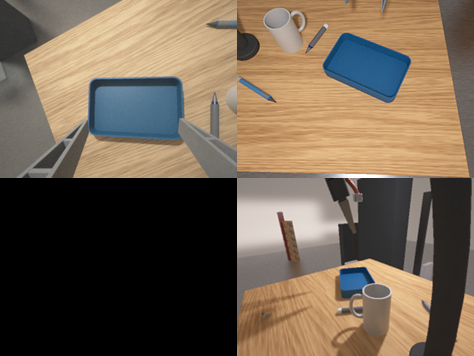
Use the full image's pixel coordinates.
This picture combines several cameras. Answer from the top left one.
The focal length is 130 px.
the depth at the tray at column 136, row 107?
approximately 31.8 cm
the depth at the marker at column 215, row 117?
approximately 27.8 cm
the depth at pixel column 122, row 135?
approximately 28.6 cm
the depth at pixel column 169, row 73?
approximately 31.5 cm
